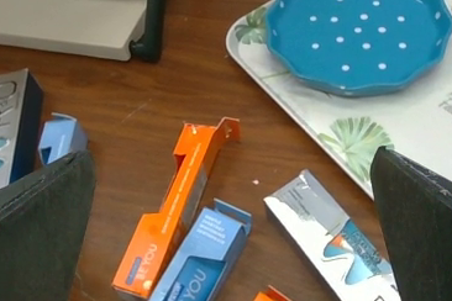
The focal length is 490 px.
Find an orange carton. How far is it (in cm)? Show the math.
Location: (161, 230)
Edges: (121, 297), (214, 127)
Apparent span = sqrt((214 - 121)**2 + (297 - 127)**2) = 194 px
Physical span ~ 16.2 cm
Depth = focal length * physical span / apparent span = 490 * 16.2 / 194 = 40.9 cm
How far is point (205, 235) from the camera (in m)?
0.392
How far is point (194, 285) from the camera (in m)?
0.376
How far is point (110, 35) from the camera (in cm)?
56.4
